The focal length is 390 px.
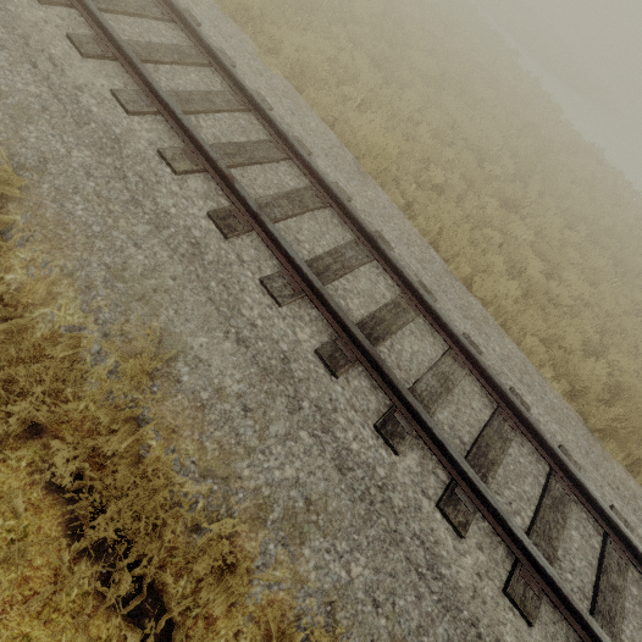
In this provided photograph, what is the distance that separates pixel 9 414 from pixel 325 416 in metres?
2.77

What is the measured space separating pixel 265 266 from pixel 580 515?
4.98m

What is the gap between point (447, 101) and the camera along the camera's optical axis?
12.1 metres

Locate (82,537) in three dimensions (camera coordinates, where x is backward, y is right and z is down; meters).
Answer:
(-2.60, -1.71, 1.55)

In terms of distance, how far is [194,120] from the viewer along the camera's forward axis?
5.26 meters

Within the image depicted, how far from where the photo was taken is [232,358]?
3.79 metres

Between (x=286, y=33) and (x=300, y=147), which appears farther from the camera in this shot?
(x=286, y=33)

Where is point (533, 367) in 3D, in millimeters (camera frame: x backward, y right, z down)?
(-6807, 3559, 815)

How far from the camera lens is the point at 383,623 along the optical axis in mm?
3183

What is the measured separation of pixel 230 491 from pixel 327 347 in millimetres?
1770

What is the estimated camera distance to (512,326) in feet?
25.1

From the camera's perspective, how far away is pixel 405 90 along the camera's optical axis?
11018 millimetres

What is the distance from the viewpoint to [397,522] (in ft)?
12.1

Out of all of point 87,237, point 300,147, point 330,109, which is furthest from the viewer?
point 330,109

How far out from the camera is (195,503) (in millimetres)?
3118

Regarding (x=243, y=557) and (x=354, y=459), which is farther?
(x=354, y=459)

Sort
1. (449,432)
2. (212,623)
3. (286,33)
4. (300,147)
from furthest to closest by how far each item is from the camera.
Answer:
(286,33) > (300,147) > (449,432) > (212,623)

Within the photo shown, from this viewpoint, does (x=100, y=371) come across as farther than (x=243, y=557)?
Yes

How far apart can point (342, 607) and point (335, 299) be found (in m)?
3.11

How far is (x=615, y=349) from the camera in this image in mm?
8805

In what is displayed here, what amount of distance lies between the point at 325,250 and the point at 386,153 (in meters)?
2.88
